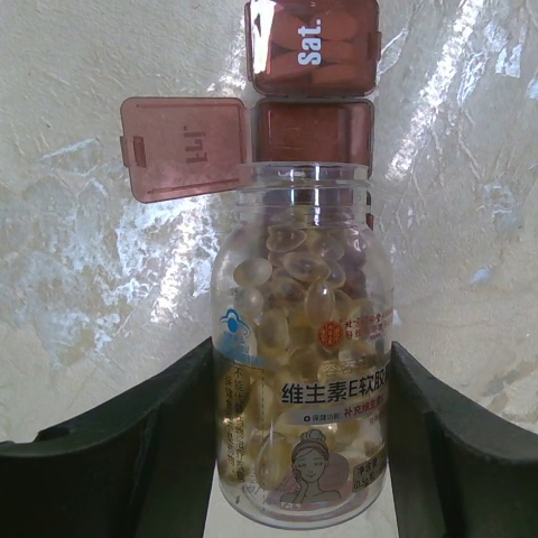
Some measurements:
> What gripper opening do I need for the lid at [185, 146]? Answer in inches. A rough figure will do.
1 in
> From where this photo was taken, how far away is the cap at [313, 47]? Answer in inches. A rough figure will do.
5 in
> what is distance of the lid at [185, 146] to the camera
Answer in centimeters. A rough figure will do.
13 cm
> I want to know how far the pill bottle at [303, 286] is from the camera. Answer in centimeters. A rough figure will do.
10 cm
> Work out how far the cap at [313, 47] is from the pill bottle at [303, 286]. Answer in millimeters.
75 mm
